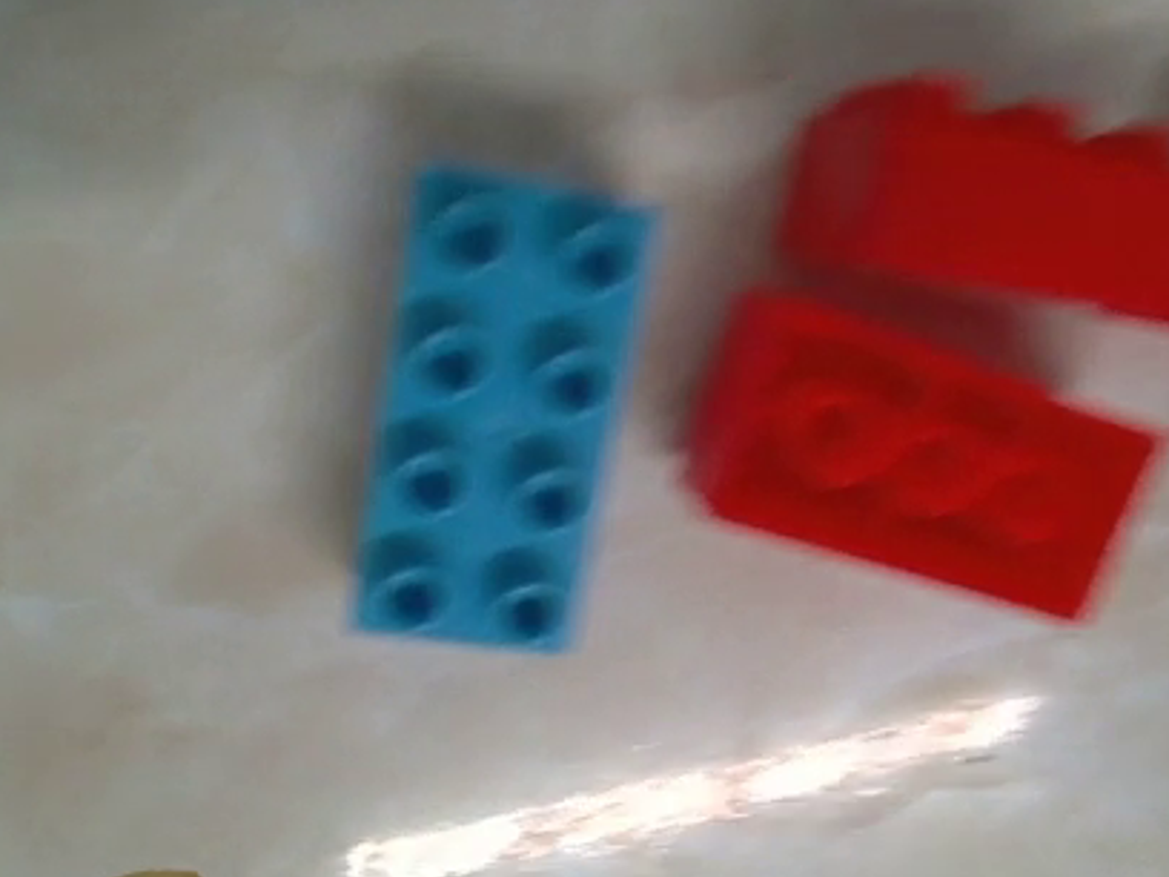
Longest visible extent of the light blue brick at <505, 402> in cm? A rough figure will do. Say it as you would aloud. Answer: Six centimetres.
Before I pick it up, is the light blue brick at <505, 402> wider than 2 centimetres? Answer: Yes.
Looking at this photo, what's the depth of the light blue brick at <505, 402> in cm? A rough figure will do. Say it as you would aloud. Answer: Fifteen centimetres.
